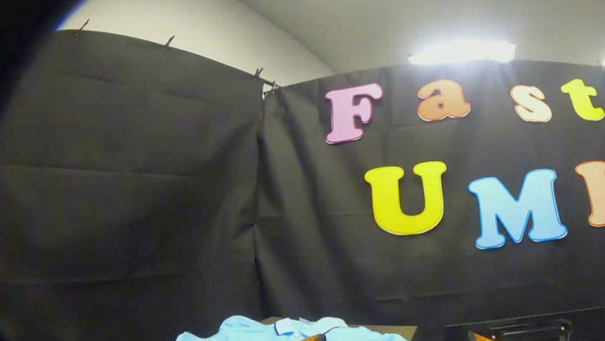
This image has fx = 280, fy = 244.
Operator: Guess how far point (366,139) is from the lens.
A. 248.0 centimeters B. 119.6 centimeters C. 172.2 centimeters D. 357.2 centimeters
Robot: B
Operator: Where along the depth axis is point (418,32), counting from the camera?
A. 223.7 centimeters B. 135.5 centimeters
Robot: A
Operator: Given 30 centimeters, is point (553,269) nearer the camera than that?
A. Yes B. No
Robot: B
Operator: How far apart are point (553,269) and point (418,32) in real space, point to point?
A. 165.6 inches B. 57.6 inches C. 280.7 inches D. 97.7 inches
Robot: D
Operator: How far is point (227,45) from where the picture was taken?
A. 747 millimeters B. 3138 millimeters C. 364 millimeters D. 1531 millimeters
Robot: D
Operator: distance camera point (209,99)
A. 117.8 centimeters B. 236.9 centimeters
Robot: A
